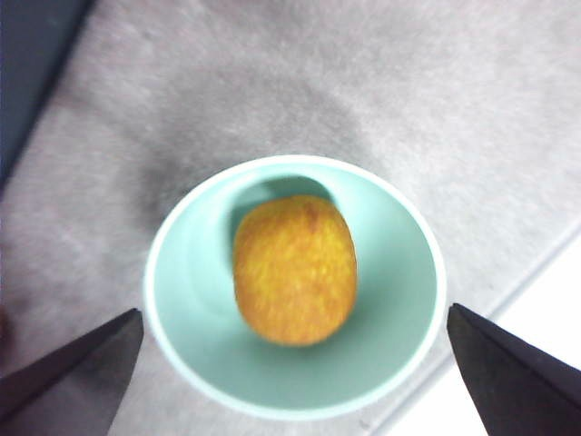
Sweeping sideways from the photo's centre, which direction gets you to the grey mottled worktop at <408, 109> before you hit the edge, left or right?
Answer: right
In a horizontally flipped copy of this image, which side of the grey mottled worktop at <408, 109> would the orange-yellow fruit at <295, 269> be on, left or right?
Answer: right
